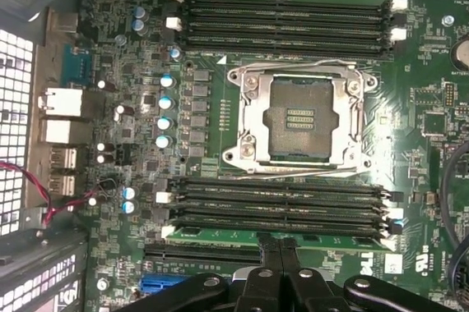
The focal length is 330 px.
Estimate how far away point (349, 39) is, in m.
0.224
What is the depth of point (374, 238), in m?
0.210
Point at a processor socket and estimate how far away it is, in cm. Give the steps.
Pixel: (300, 121)
Edges: (239, 114), (363, 118)
Apparent size = √((363 − 239)² + (118 − 114)²) = 124 px
Real size ≈ 8.4 cm
Distance from the camera = focal length × real size ÷ apparent size = 330 × 8.4 ÷ 124 = 22.4 cm
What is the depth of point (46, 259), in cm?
18.4
